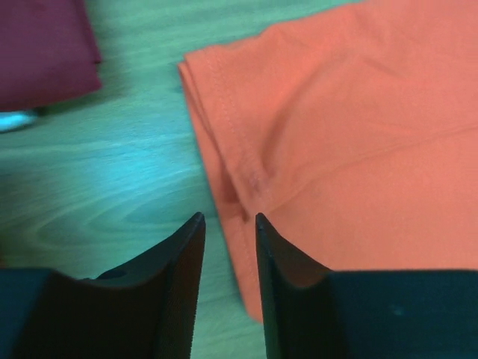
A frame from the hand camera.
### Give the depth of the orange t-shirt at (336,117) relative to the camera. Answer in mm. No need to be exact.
192 mm.

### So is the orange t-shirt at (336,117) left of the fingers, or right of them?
Right.

